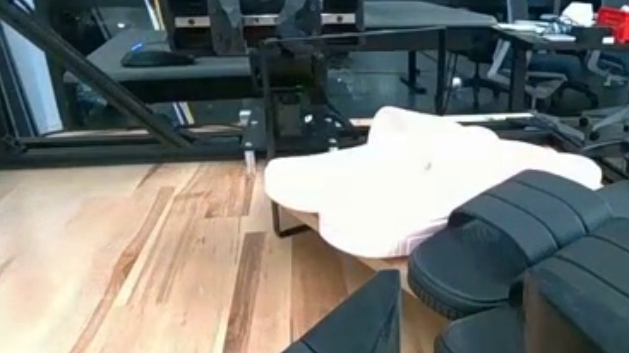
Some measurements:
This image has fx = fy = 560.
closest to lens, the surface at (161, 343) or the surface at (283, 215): The surface at (161, 343).
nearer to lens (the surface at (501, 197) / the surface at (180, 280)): The surface at (501, 197).
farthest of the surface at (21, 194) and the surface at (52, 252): The surface at (21, 194).
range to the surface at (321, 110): 75.9 cm.
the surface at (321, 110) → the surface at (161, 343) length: 43.1 cm.
